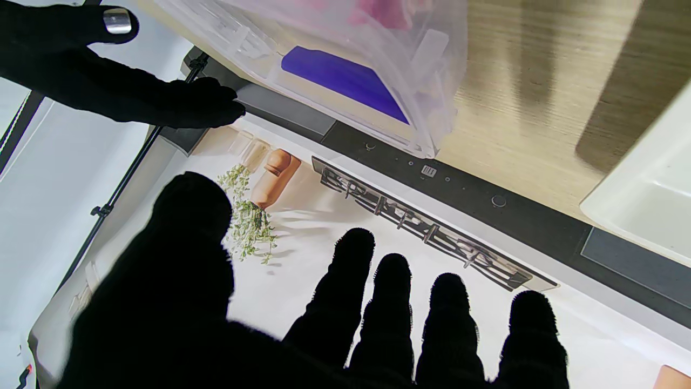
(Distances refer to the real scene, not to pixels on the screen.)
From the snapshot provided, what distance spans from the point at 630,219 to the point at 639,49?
141 millimetres

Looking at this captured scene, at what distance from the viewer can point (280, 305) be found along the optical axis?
603 mm

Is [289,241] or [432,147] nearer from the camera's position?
[432,147]

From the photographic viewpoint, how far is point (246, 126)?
0.879 meters

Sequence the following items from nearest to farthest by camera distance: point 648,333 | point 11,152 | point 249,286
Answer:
point 648,333 < point 249,286 < point 11,152

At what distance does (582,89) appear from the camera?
0.160 m

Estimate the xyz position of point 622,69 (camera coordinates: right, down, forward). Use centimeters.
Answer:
(12.4, -5.8, 13.4)

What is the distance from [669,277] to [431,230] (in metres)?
0.320

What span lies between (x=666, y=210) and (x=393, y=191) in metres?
0.408

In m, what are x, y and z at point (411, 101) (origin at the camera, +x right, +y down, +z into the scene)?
(0.025, -0.041, 0.128)

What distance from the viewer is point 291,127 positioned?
80.7 centimetres

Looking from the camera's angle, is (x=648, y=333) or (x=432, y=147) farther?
(x=648, y=333)

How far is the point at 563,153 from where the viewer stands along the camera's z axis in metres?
0.237

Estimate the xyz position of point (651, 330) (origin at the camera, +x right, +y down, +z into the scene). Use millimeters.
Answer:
(378, 173, 367)

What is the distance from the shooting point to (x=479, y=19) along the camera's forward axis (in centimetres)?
15.3

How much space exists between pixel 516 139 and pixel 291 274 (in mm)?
503

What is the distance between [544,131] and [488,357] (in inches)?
13.94

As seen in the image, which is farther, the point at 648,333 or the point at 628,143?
the point at 648,333

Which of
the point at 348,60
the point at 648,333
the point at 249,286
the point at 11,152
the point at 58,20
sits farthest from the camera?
the point at 11,152

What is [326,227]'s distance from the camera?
63.5 cm

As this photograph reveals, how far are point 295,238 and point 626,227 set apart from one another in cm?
55.9

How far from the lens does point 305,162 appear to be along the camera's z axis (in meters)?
0.744

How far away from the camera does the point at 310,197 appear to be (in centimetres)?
69.1
